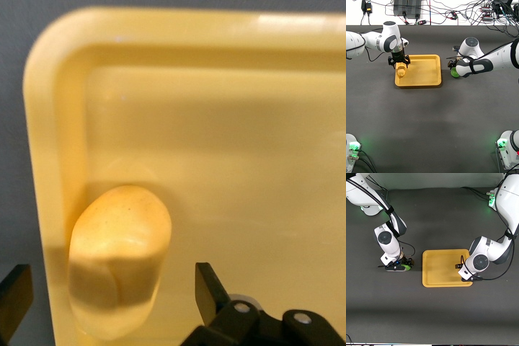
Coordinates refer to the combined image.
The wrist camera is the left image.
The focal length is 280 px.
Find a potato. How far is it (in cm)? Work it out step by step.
Pixel: (119, 267)
Edges: (69, 249), (161, 273)
Size in pixels = √((161 - 69)² + (273 - 249)²) = 95 px
Physical size ≈ 5.5 cm
Depth = focal length × physical size / size in pixels = 280 × 5.5 / 95 = 16.2 cm
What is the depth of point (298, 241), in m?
0.20
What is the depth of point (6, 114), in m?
0.17
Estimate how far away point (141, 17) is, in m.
0.13
